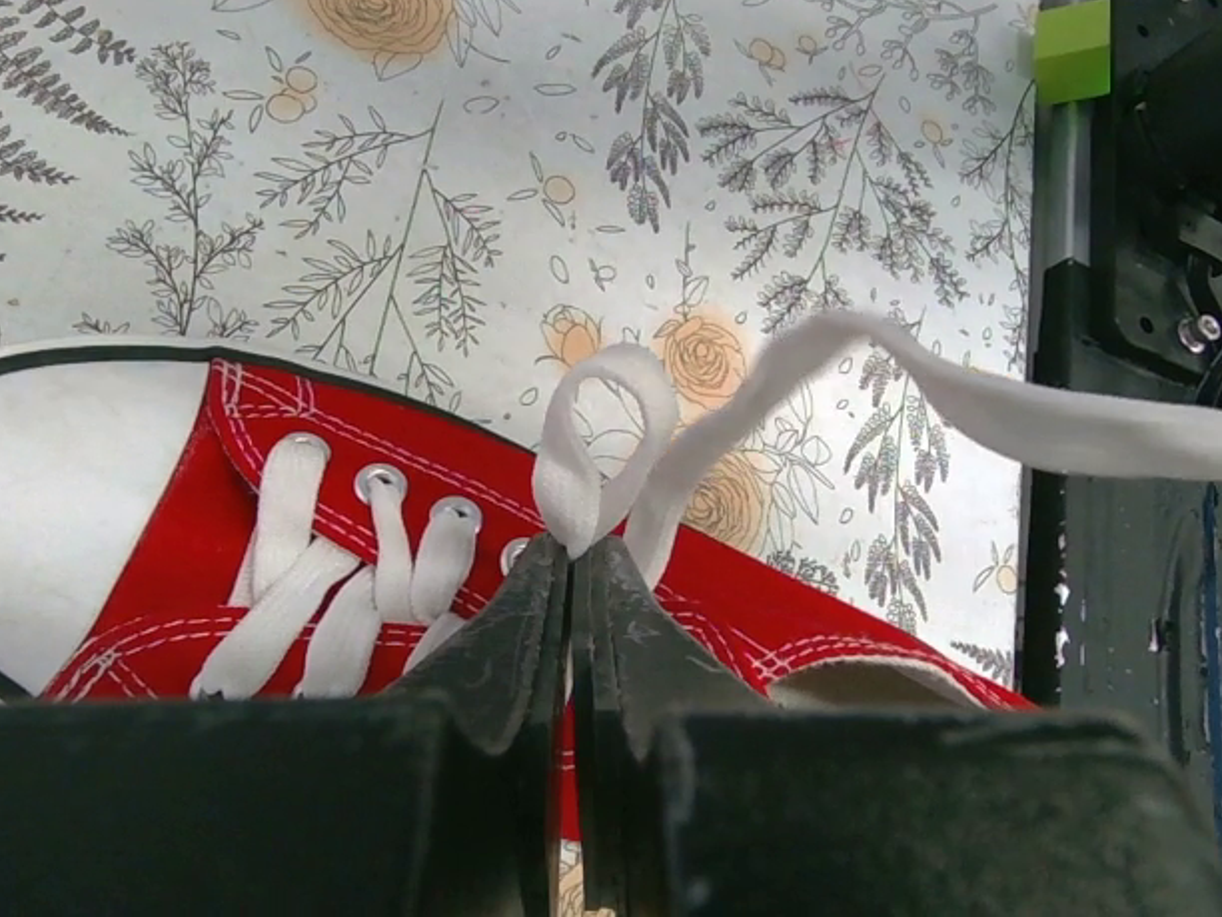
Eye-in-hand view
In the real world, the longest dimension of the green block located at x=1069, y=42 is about 3.6 centimetres.
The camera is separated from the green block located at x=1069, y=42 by 32.4 centimetres.
